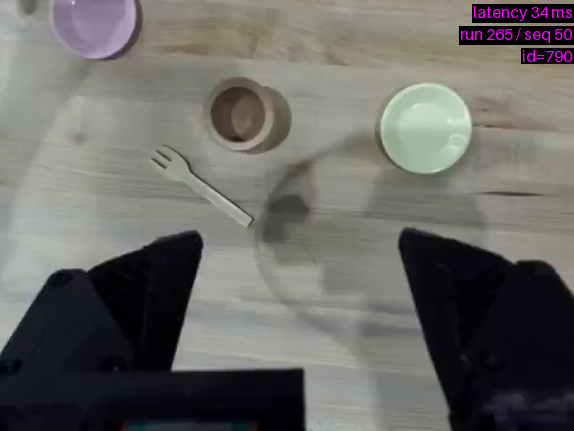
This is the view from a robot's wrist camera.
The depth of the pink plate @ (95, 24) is 15.8 inches.
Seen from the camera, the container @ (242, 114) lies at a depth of 15.5 inches.
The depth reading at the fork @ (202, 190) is 16.3 inches.
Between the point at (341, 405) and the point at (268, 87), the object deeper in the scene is the point at (341, 405).
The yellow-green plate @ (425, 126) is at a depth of 15.3 inches.
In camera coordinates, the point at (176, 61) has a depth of 16.0 inches.
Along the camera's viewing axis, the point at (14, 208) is 17.0 inches out.
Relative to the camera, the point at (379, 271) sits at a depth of 16.2 inches.
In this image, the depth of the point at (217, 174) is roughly 16.3 inches.
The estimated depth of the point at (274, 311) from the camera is 16.7 inches.
